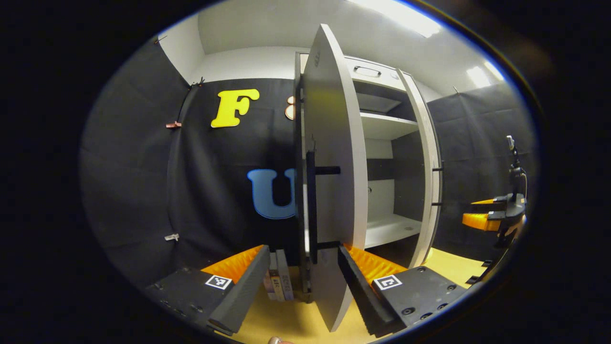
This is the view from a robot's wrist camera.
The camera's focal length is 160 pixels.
Tell me how far into the scene the spot at pixel (378, 216) sits, measured from the camera. Round it. Write numbers in words. Sixty-nine centimetres.
Determine whether the spot at pixel (351, 67) is positioned farther from the camera than the spot at pixel (225, 186). (Y/N) N.
Length of the straight line joining the spot at pixel (268, 114) and the spot at pixel (225, 186)? Round it. Write numbers in words. Fifty-two centimetres.
Work out how far the spot at pixel (202, 187) is from the camera's viewpoint. Round it. Write numbers in words. Sixty-nine centimetres.
What's the z-distance of the spot at pixel (226, 145) from the camera? Round it. Write numbers in words. Seventy-four centimetres.
Which has the larger distance to the camera, the spot at pixel (209, 170) or the spot at pixel (268, 114)? The spot at pixel (268, 114).
